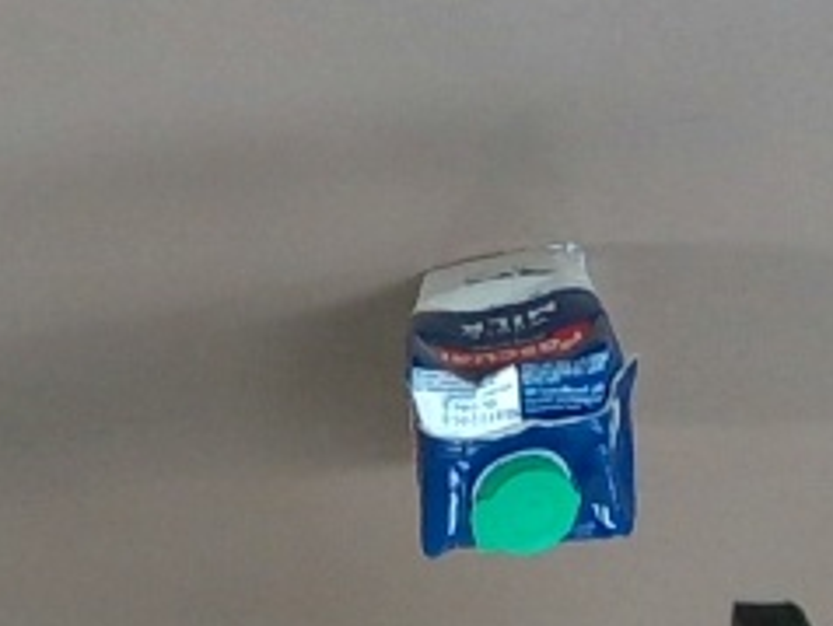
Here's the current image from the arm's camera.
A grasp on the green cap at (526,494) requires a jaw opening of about 33 mm.
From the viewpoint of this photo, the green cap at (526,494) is 422 mm away.
